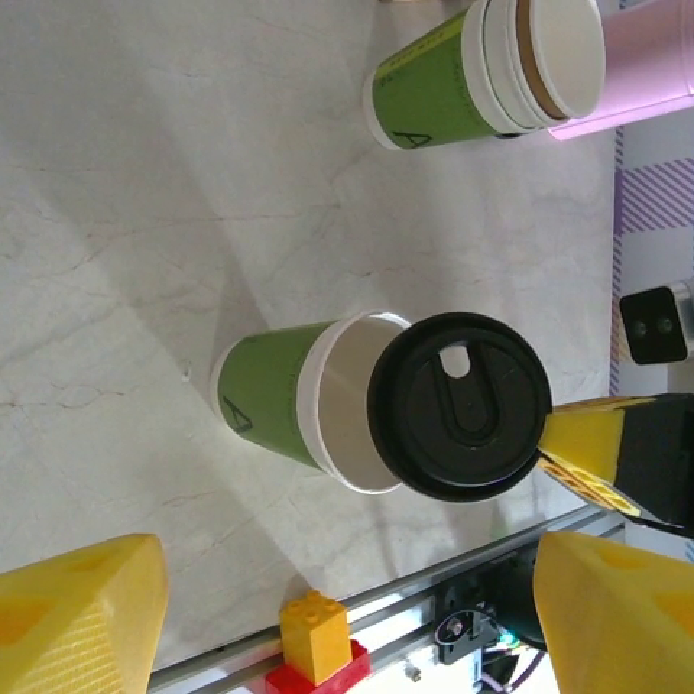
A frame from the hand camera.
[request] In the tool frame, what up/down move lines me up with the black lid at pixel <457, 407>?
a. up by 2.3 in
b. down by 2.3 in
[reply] b
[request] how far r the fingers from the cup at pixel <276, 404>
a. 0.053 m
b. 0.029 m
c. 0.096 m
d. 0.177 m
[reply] d
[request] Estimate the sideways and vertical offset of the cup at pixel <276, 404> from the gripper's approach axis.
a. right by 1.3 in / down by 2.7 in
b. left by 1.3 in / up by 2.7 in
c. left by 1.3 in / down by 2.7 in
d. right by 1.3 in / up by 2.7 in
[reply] c
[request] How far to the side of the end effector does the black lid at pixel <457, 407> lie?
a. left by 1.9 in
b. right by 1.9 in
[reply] b
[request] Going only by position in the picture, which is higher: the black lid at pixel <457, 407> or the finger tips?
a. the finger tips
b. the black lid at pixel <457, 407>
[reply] b
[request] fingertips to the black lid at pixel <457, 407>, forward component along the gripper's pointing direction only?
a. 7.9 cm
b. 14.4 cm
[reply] b
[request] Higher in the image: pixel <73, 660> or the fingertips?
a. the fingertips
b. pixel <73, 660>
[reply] a
